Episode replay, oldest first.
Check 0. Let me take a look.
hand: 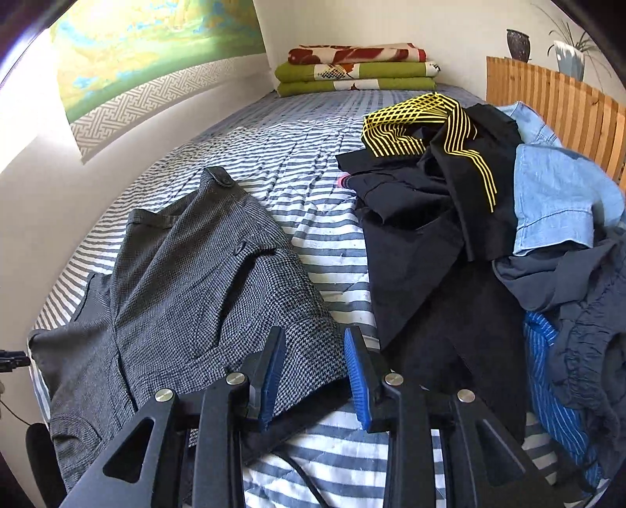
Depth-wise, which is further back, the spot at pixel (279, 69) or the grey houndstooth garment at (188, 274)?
The spot at pixel (279, 69)
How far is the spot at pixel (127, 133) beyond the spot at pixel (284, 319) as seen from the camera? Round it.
41 cm
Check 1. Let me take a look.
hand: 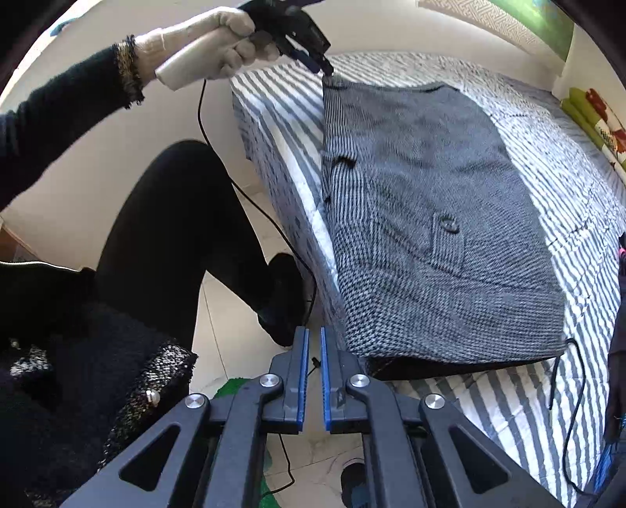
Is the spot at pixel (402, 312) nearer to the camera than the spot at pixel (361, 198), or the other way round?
The spot at pixel (402, 312)
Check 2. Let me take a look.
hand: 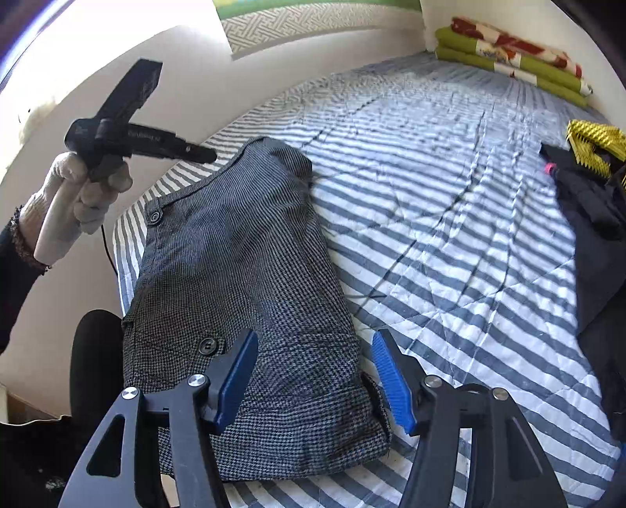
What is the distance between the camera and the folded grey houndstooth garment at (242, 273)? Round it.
21 cm
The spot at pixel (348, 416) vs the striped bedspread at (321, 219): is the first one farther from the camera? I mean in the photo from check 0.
Nope
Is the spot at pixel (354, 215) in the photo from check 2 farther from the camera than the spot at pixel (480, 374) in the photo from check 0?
Yep
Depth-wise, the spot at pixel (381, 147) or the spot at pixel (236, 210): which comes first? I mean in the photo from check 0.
The spot at pixel (381, 147)
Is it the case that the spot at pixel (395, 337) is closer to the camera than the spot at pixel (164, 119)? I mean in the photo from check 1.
Yep
